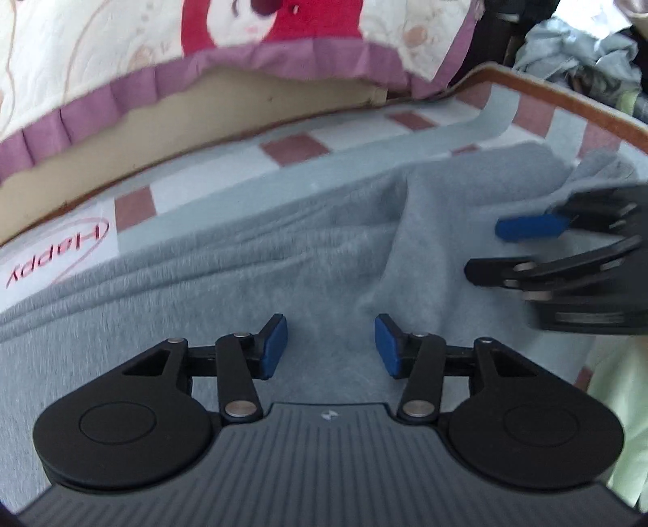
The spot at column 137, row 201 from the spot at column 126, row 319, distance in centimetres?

roughly 16.2 cm

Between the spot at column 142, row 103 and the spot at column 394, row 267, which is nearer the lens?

The spot at column 394, row 267, I think.

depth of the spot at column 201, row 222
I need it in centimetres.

Estimated at 26.1 cm.

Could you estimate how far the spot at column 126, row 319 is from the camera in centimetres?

Maybe 17.8 cm.

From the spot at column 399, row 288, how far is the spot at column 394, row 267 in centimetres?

About 1.3 cm, straight-line.

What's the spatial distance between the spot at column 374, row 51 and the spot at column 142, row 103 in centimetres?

They're about 26.8 cm apart.

